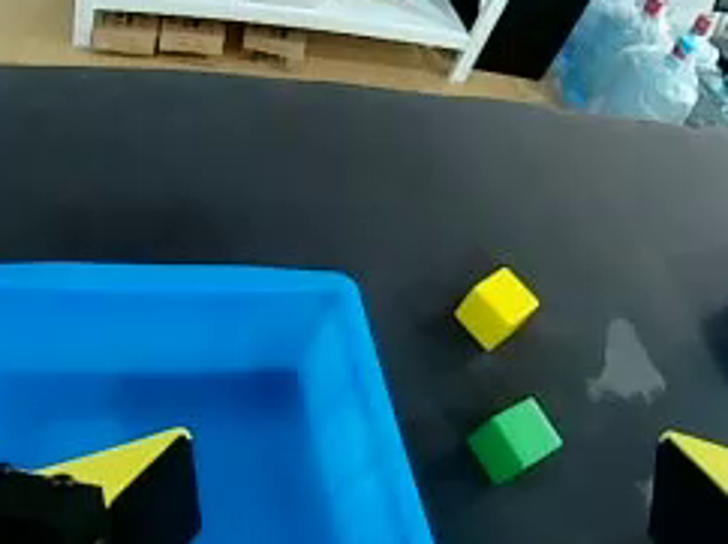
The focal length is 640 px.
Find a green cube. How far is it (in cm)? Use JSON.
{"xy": [518, 437], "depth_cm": 29.4}
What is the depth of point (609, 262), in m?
0.456
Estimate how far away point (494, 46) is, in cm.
192.5
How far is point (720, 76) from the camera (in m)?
1.847
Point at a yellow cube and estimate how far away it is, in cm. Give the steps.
Position in the image: (497, 305)
Edge pixels: (470, 334), (521, 283)
Size in the image = √((521 − 470)² + (334 − 283)²) = 72 px
Actual size ≈ 4.1 cm
Distance = focal length × actual size ÷ size in the image = 640 × 4.1 ÷ 72 = 36.4 cm
